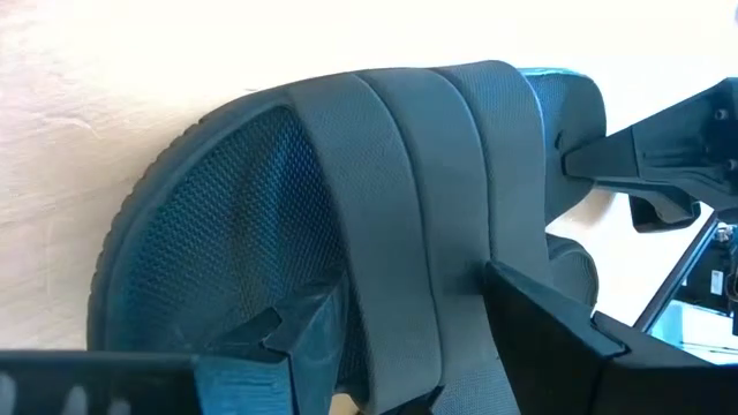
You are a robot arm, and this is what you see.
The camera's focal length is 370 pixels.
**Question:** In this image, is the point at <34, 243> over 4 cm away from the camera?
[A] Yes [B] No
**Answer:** A

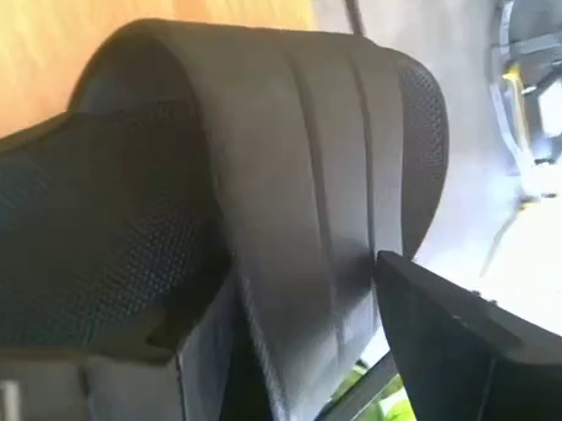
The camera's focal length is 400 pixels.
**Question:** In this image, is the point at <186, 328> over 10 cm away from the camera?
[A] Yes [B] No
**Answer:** B

